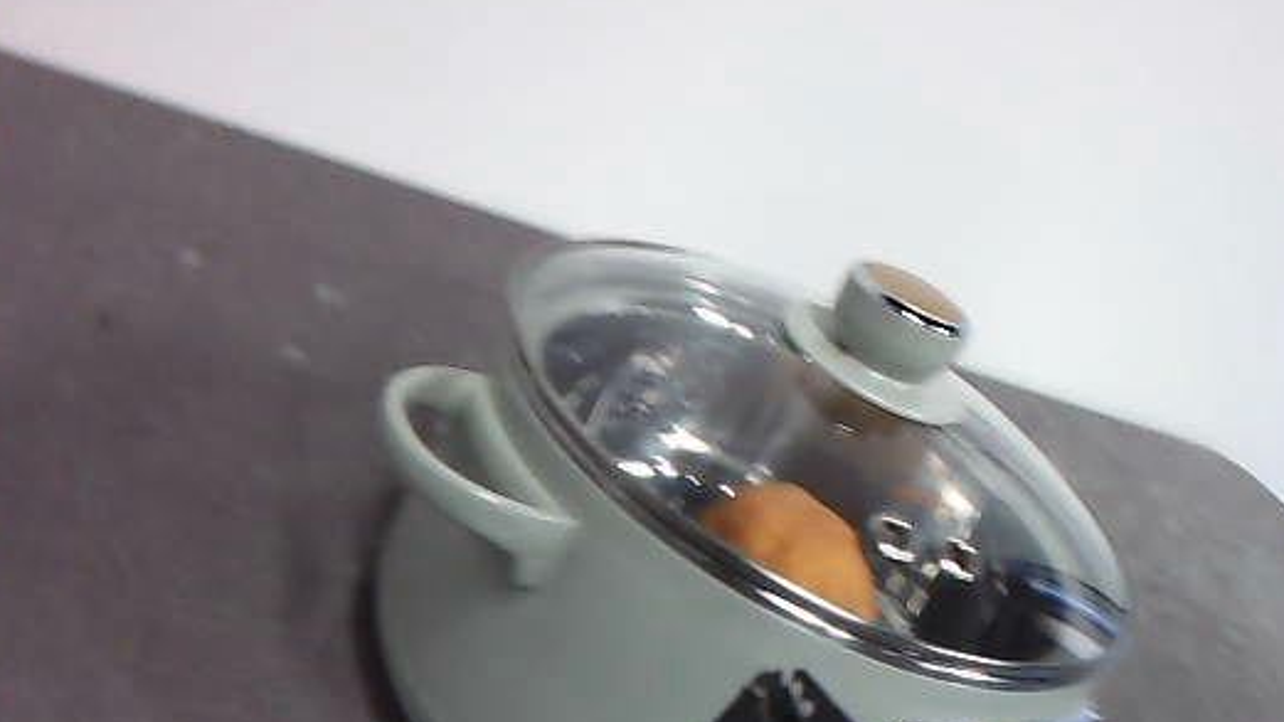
The physical length of the lid seen at column 816, row 494 comes to roughly 9.2 inches.
